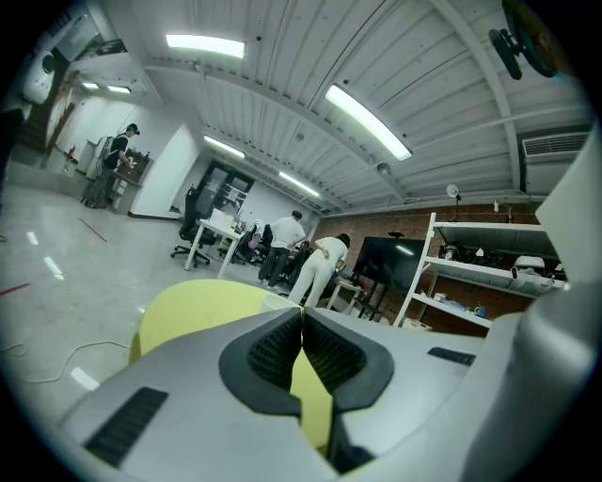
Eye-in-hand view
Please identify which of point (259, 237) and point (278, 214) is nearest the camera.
point (259, 237)
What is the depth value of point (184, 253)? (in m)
2.19m
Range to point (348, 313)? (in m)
2.69m
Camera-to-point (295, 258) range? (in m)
3.21m
